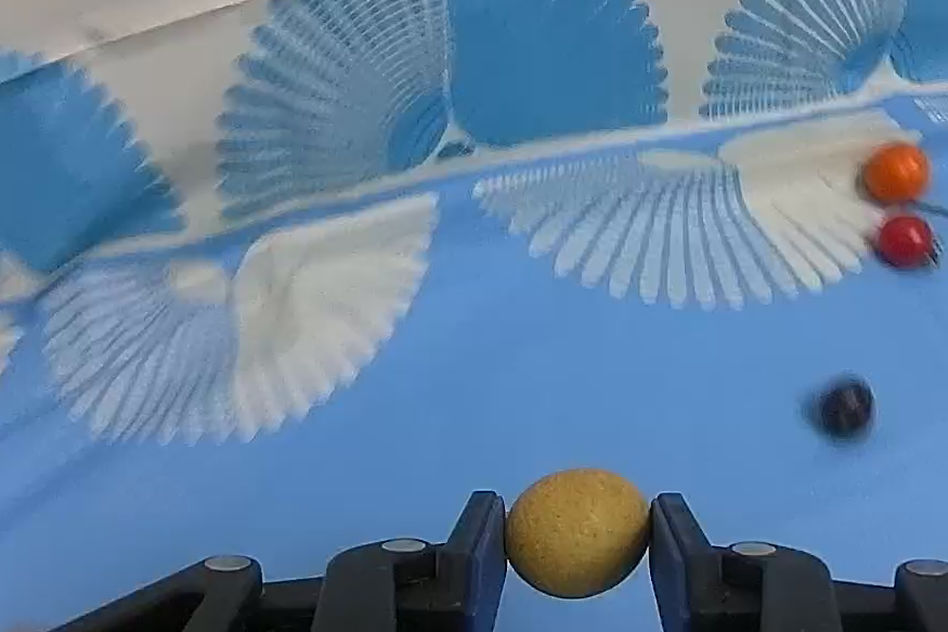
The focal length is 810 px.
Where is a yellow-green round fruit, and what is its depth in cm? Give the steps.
Location: (576, 529)
Endpoints: (576, 469), (576, 597)
Span in pixels = 597 - 469 = 128 px
True span ≈ 2.3 cm
Distance = focal length · true span / span in pixels = 810 · 2.3 / 128 = 14.6 cm
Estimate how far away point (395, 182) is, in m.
0.468
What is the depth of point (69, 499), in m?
0.358
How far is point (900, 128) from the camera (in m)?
0.496
